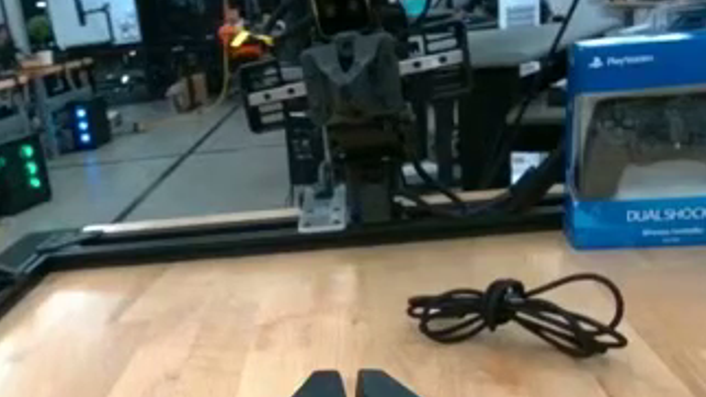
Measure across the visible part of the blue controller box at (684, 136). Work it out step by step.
Physical span ≈ 18.3 cm
Endpoints: (682, 34), (687, 244)
Apparent span = √((687 − 682)² + (244 − 34)²) = 210 px
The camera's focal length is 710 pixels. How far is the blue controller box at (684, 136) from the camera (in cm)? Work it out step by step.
Distance = focal length × physical span / apparent span = 710 × 18.3 / 210 = 61.9 cm
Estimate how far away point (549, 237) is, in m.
0.704
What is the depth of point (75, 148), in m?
6.035
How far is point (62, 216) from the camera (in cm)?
440.7
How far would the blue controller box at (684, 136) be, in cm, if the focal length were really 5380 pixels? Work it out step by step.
Distance = focal length × physical span / apparent span = 5380 × 18.3 / 210 = 468.8 cm
